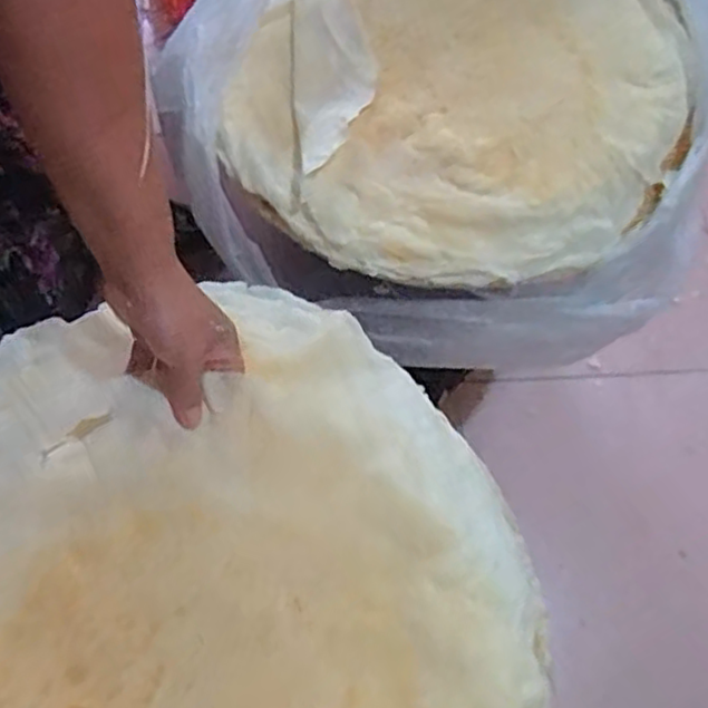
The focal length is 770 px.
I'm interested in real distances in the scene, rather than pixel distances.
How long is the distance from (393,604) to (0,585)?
0.28 m

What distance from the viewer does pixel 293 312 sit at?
0.67 meters

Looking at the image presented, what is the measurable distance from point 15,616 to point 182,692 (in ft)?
0.42

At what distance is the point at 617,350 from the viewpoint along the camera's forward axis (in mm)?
1265

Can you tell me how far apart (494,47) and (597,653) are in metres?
0.81

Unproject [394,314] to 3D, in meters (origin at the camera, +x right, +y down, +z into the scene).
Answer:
(0.039, -0.039, 0.752)

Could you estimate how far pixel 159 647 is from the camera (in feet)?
1.81

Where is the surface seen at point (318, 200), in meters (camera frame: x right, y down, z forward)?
(-0.034, -0.144, 0.711)

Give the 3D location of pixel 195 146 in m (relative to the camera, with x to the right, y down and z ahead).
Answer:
(-0.144, -0.189, 0.681)

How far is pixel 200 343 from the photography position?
0.54 meters

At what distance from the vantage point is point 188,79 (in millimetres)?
669

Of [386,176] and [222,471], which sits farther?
[386,176]

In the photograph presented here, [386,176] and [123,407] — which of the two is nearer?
[123,407]

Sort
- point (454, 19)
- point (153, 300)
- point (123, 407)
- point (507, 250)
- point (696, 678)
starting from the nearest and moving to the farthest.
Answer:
point (153, 300) < point (123, 407) < point (507, 250) < point (454, 19) < point (696, 678)

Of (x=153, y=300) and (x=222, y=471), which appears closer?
(x=153, y=300)

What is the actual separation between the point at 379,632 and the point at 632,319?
0.39 m

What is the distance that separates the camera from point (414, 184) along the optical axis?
0.73m

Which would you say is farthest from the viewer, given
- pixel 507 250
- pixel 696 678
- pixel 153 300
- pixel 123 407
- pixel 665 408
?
pixel 665 408

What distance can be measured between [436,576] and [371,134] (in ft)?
1.36

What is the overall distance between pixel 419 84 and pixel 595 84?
0.18m

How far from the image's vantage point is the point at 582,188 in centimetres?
72.7

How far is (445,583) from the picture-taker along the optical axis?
0.58 metres

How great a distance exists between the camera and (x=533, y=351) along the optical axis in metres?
0.76
